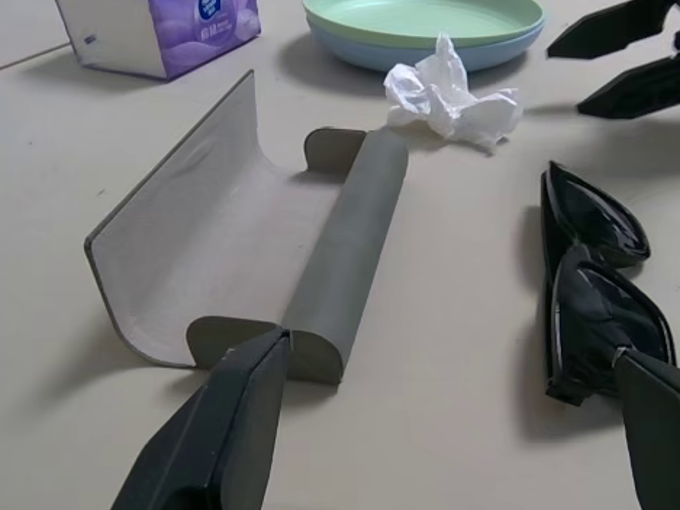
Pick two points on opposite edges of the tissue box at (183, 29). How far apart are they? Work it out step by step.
Actual size ≈ 14.6 cm
Edges: (67, 29), (260, 29)
Size in pixels = 260 − 67 = 193 px
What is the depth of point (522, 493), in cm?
18.7
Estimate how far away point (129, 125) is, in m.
0.375
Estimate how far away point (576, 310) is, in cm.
21.9
